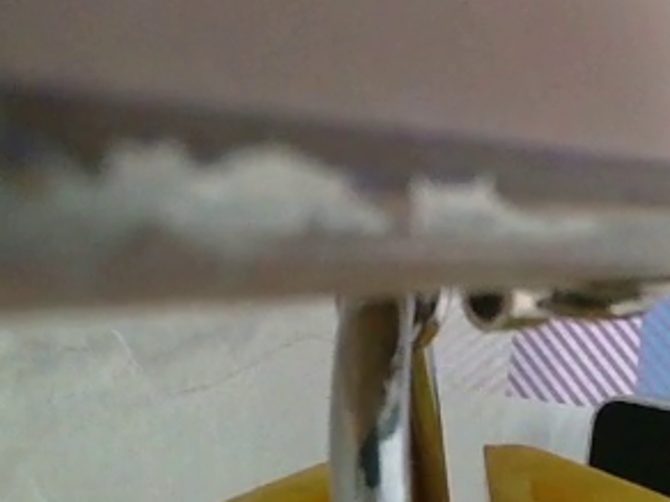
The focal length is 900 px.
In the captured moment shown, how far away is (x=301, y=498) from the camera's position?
0.263ft

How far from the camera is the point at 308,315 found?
288 mm

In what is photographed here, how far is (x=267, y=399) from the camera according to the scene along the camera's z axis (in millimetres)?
270

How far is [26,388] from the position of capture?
178 mm

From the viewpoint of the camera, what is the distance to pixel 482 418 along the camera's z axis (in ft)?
1.717

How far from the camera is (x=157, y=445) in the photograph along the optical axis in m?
0.221

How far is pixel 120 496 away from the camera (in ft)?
0.689

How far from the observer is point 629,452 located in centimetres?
19.0

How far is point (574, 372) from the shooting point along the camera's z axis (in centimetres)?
62.4
